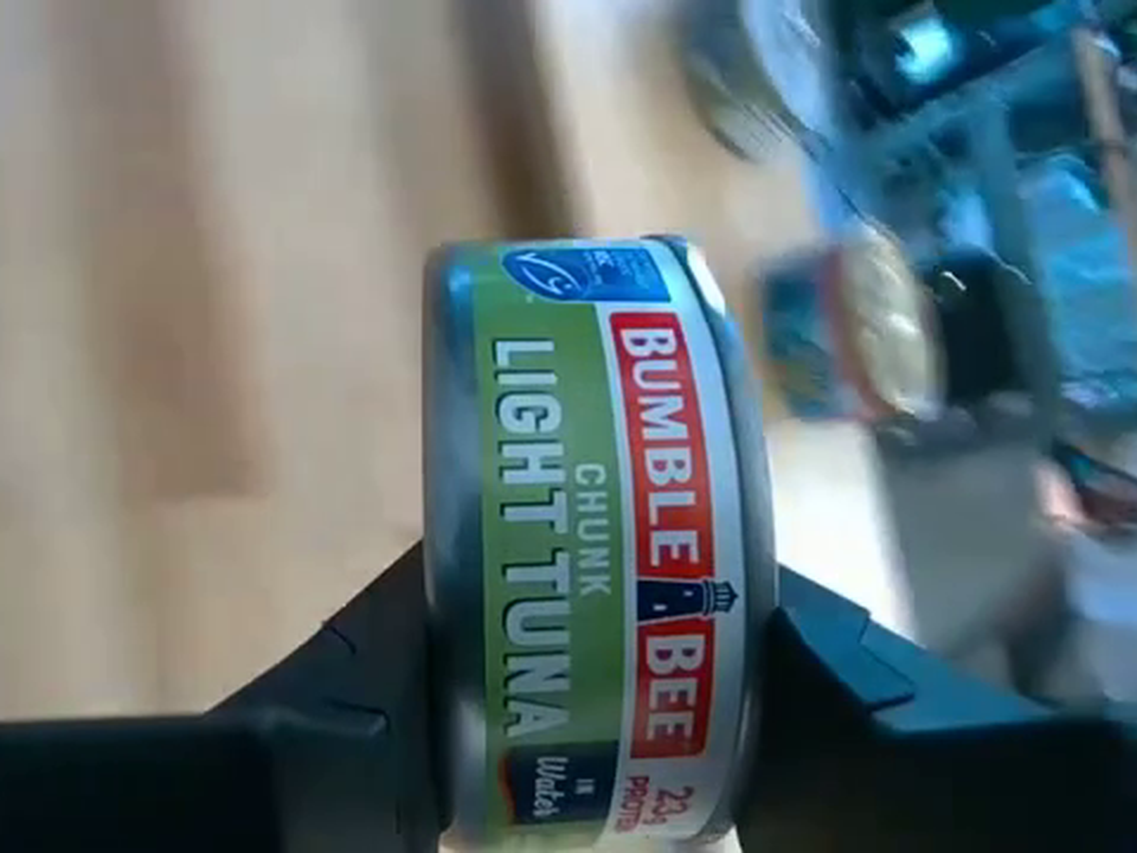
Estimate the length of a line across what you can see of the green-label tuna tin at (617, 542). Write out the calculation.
Actual span ≈ 3.5 cm
Edge pixels: (425, 548), (770, 538)
Span in the image = √((770 − 425)² + (548 − 538)²) = 345 px
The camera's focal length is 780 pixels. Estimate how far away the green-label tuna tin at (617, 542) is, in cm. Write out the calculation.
Distance = focal length × actual span / span in the image = 780 × 3.5 / 345 = 7.9 cm
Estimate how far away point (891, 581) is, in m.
0.384
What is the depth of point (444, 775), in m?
0.078
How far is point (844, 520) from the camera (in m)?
0.359
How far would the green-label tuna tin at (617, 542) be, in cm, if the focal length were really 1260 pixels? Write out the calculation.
Distance = focal length × actual span / span in the image = 1260 × 3.5 / 345 = 12.8 cm
